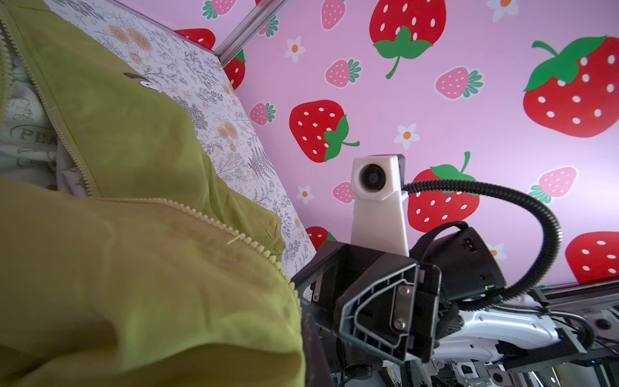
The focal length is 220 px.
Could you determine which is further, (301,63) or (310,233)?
(310,233)

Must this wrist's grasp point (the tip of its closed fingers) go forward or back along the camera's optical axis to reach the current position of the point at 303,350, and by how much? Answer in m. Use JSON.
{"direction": "back", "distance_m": 0.021}

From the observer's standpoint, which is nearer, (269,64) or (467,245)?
(467,245)

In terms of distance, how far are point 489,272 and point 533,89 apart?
0.542 metres

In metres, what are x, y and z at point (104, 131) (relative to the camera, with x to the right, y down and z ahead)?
(-0.219, -0.076, 0.241)

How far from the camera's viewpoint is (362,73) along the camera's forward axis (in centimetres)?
58.5

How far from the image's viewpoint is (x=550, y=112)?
0.481m

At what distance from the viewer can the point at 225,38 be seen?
0.649 metres

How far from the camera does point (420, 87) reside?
549 mm

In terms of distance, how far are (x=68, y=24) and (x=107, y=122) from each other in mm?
134

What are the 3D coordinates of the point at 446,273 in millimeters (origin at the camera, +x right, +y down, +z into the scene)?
(141, 63, 209)

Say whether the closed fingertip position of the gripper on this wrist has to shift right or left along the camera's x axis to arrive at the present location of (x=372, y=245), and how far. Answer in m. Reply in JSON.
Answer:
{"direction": "right", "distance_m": 0.064}

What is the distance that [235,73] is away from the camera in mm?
707

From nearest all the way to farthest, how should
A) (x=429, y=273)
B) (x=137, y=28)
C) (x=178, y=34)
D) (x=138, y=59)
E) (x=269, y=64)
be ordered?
(x=429, y=273)
(x=138, y=59)
(x=137, y=28)
(x=178, y=34)
(x=269, y=64)

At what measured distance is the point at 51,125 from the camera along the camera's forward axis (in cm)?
22.9

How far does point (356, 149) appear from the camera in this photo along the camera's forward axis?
0.639 meters

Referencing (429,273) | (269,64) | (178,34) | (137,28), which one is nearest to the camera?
(429,273)

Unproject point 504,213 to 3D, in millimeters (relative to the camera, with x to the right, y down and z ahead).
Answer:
(532, 25, 563)

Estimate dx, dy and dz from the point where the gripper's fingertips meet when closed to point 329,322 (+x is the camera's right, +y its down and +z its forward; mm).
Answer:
(23, 34, 71)

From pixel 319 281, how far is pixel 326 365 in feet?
0.377

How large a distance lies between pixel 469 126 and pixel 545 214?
18.35 inches

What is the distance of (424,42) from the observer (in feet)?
1.723

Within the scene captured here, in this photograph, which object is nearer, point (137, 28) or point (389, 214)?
point (389, 214)

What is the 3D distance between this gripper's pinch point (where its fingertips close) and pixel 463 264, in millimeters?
190

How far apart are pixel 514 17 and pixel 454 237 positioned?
55.4 centimetres

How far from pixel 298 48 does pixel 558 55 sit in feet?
1.929

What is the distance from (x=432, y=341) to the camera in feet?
0.499
